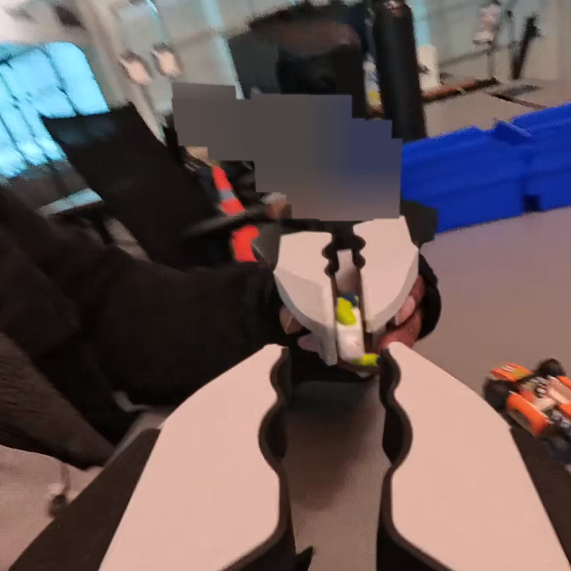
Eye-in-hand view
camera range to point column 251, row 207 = 102 centimeters.
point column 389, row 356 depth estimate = 12 centimeters.
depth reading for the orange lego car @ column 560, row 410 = 24 centimeters.
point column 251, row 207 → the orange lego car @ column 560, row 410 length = 84 centimeters.
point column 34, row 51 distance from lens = 602 centimeters.
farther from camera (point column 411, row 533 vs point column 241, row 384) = Point column 241, row 384.
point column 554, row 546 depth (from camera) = 6 centimeters.
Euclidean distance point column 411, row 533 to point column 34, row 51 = 696 centimeters.
